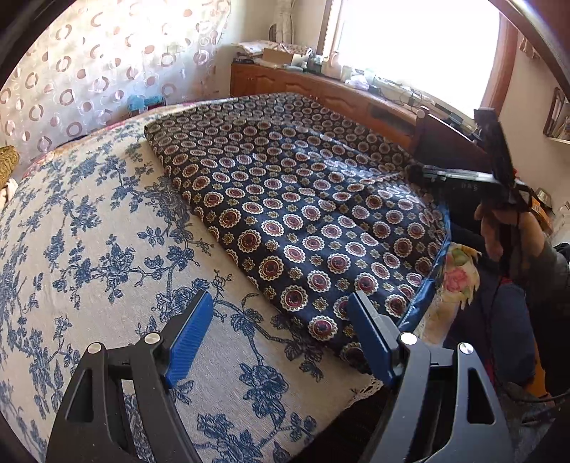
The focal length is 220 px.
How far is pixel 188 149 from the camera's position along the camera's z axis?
0.21 m

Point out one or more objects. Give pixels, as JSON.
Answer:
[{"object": "blue floral bedcover", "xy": [89, 249]}]

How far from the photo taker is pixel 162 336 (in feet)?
0.23

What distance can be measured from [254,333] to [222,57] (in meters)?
2.38

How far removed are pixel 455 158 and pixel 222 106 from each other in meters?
0.74

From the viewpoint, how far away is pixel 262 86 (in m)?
1.57

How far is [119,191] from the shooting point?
0.588ft

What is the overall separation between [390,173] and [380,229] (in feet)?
0.41

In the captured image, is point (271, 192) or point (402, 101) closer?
point (271, 192)

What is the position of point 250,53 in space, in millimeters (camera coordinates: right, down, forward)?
(-258, -1670, 1443)

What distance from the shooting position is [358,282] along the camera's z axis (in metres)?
0.13

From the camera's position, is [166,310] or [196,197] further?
[196,197]

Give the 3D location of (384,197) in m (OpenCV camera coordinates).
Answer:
(0.100, -0.040, 0.190)

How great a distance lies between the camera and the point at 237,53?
1.59 metres

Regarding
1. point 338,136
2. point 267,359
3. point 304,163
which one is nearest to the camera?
point 267,359

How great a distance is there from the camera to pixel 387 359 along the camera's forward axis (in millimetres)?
63

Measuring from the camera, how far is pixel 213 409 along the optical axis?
0.09m

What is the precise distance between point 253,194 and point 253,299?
0.09 meters
